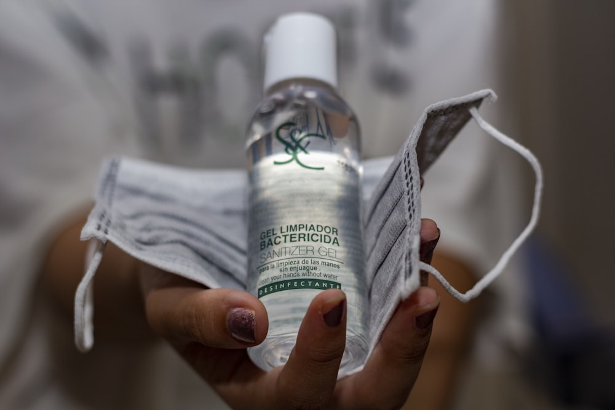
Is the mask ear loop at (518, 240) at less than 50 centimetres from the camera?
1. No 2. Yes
2
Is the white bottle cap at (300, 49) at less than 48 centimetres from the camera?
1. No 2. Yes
2
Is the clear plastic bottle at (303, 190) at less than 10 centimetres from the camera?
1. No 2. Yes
1
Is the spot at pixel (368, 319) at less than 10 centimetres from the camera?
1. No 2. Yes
1
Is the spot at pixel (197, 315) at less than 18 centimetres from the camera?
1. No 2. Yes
1
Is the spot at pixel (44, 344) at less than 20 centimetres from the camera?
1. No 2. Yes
1
